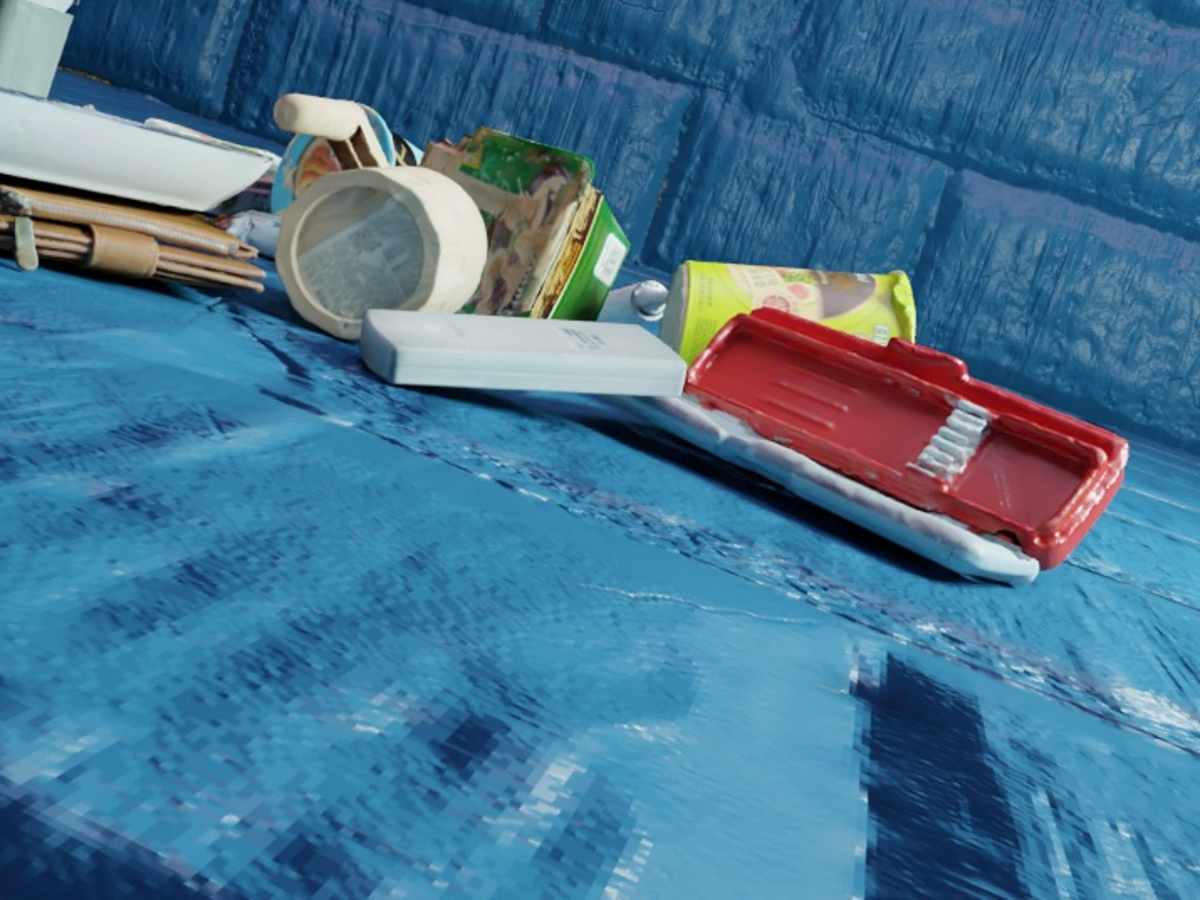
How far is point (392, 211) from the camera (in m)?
0.701
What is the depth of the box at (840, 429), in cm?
68.9
